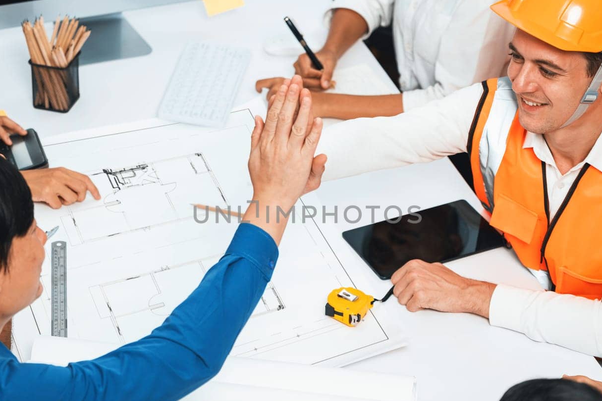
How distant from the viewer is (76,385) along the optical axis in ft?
2.73

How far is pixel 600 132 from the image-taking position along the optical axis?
52.6 inches

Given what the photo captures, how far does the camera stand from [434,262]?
4.33ft

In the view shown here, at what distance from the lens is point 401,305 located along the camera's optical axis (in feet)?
4.09

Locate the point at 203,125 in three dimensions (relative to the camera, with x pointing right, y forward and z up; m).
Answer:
(-0.20, 1.60, 0.15)

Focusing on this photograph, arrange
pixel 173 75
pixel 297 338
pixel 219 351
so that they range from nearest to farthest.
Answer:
1. pixel 219 351
2. pixel 297 338
3. pixel 173 75

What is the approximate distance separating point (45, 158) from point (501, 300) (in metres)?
0.87

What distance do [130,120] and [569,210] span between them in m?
0.89

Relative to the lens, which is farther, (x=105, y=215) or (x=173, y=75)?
(x=173, y=75)

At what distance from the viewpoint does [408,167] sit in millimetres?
1542

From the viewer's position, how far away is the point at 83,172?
4.83ft

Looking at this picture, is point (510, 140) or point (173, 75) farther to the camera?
point (173, 75)

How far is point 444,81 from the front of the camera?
5.88 feet

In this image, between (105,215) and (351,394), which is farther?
(105,215)

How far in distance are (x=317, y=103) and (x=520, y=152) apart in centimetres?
45

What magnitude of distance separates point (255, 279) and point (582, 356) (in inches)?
21.7

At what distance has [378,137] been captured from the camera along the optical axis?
1.47 m

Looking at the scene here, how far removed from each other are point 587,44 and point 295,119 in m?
0.52

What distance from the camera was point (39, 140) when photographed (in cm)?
154

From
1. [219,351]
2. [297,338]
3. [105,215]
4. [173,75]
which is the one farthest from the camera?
[173,75]

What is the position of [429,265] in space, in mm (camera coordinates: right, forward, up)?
(210, 1278, -106)

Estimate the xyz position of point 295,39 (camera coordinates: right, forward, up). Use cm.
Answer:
(-1, 191, 39)

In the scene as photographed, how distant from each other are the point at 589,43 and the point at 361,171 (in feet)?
1.52
